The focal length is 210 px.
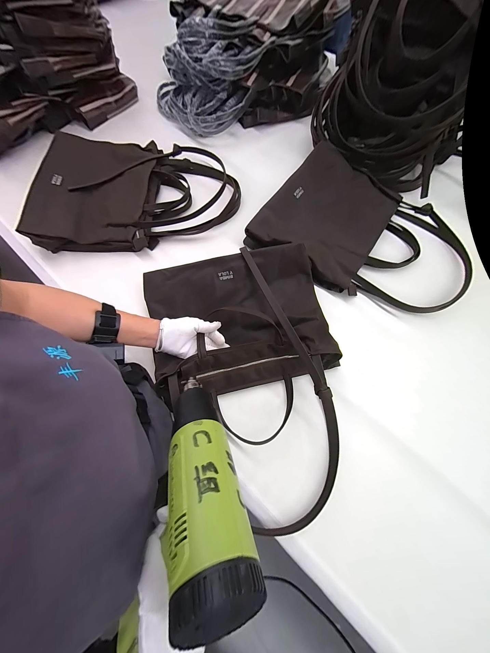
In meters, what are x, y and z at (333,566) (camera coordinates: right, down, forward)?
(0.140, 0.379, 0.336)

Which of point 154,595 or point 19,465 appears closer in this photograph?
point 19,465

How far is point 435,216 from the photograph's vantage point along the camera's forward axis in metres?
0.55

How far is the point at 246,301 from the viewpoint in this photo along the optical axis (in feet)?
1.58

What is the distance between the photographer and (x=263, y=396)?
438mm

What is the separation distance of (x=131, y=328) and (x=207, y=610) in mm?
349

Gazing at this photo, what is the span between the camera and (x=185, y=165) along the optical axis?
25.63 inches

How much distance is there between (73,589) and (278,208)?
0.66 metres

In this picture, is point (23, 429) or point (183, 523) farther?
point (183, 523)

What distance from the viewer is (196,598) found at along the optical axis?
13.9 centimetres

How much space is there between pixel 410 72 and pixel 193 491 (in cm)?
97.5

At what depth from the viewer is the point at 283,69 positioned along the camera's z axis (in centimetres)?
69.5

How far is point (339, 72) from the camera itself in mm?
596

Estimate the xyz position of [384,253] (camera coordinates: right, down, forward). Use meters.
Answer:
(0.334, -0.176, 0.511)

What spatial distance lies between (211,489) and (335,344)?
1.007 feet

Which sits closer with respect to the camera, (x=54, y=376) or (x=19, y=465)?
(x=19, y=465)

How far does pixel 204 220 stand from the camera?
0.58m

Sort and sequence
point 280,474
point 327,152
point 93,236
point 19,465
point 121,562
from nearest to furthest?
point 19,465 < point 121,562 < point 280,474 < point 93,236 < point 327,152

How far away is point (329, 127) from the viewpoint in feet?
2.24

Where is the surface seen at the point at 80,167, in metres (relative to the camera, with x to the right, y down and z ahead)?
(-0.454, -0.440, 0.588)

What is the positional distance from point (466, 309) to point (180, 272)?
660mm

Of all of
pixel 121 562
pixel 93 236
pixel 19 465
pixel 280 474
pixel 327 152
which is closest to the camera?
pixel 19 465

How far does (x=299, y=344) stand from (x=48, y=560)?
1.201ft
